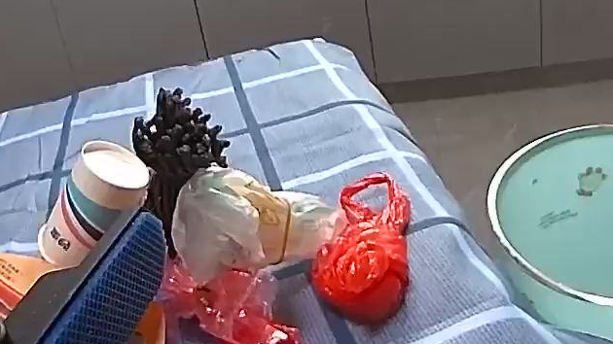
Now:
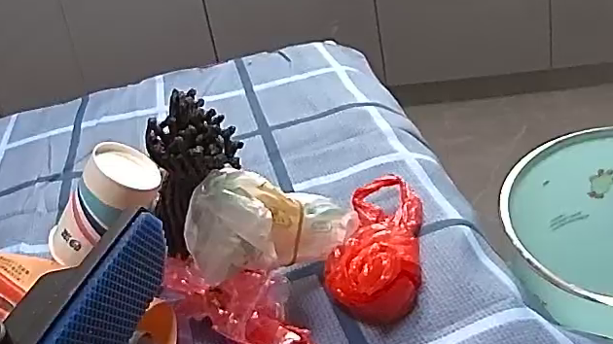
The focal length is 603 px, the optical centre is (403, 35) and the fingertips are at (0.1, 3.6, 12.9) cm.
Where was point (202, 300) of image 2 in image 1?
[190, 299]
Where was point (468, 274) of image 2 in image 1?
[456, 273]
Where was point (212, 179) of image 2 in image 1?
[199, 178]
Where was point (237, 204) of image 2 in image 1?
[225, 203]
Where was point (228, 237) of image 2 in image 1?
[216, 236]
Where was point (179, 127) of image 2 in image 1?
[166, 126]
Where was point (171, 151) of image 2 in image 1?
[159, 150]
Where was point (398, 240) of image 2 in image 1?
[386, 239]
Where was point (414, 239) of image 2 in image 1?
[401, 238]
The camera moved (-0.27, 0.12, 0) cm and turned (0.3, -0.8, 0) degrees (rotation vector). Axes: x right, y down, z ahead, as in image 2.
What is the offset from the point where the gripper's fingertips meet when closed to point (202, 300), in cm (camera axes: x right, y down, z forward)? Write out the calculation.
Same point in image 1: (190, 299)
Lens distortion: too large to triangulate
Depth: about 31.0 cm
Right of the camera: about -11.6 cm
Down from the camera: about 15.3 cm
From the fingertips = (right, down, depth) - fingertips = (-11.6, 15.3, 31.0) - (0.1, 3.6, 12.9) = (-11.7, 11.7, 18.1) cm
Between the fingers? no
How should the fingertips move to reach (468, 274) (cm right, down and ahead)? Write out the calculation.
Same point in image 1: (456, 273)
Lens distortion: too large to triangulate
Depth: about 36.2 cm
Right of the camera: about 4.2 cm
Down from the camera: about 15.3 cm
From the fingertips = (right, down, depth) - fingertips = (4.2, 15.3, 36.2) - (0.1, 3.6, 12.9) = (4.1, 11.7, 23.3) cm
Between the fingers? no
